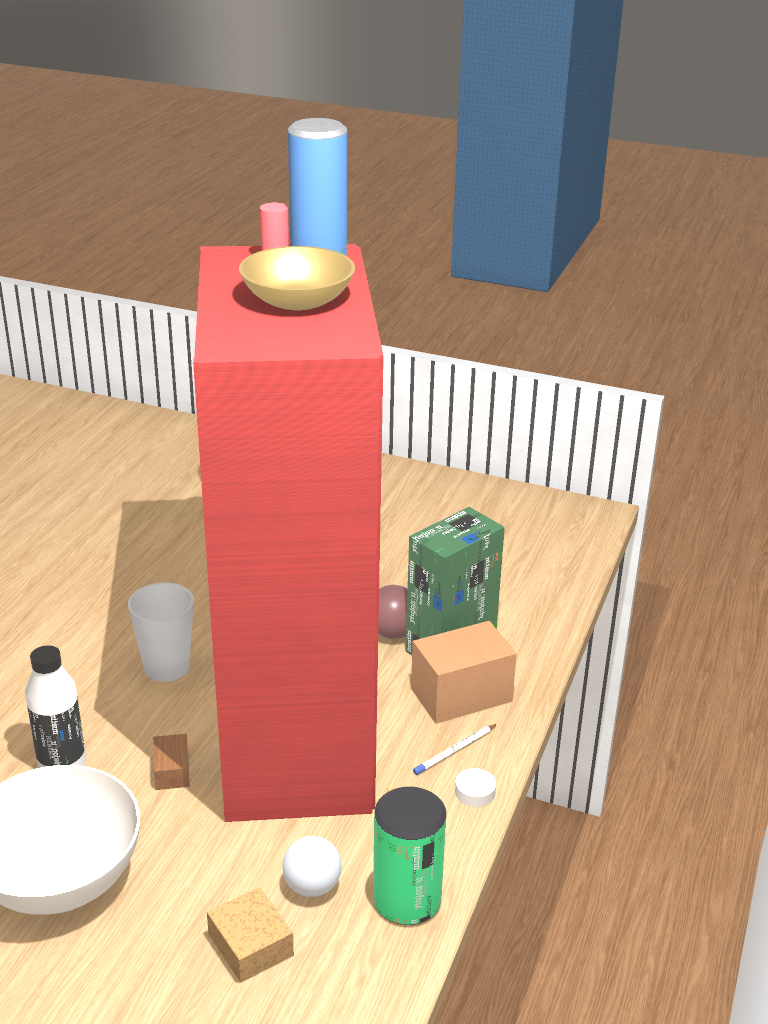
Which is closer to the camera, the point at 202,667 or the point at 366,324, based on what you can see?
the point at 366,324

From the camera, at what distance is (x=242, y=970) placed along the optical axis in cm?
116.7

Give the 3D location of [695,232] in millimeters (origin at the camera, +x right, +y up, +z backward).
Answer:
(1087, 975, -4548)

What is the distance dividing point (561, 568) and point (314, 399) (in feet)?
2.392

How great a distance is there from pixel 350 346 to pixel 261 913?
526mm

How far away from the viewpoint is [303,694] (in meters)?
1.257

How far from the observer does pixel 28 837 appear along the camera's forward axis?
4.263 feet

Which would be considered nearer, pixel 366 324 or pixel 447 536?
pixel 366 324

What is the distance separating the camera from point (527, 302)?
13.161ft

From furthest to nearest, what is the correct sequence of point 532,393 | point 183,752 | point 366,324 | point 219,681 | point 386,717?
point 532,393, point 386,717, point 183,752, point 219,681, point 366,324

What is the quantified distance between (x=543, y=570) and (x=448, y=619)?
10.37 inches

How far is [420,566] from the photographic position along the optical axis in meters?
1.492

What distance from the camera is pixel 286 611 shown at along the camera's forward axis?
47.30 inches

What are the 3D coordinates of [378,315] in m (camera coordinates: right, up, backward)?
(-0.016, 0.589, -3.911)

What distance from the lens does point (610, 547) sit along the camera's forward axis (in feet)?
5.826

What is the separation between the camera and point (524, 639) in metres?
1.602

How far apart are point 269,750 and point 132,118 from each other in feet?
15.798
